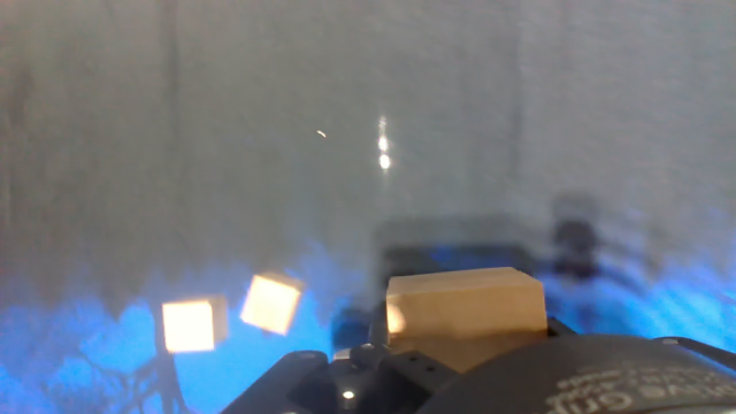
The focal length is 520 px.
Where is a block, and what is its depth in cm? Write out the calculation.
Pixel: (196, 316)
Edges: (193, 299), (199, 351)
Span in pixels = √((199 − 193)² + (351 − 299)²) = 52 px
Actual span ≈ 3.3 cm
Distance from the camera = focal length × actual span ÷ span in pixels = 520 × 3.3 ÷ 52 = 33.0 cm
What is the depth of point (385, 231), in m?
0.353
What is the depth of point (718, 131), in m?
0.340
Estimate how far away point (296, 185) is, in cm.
35.4
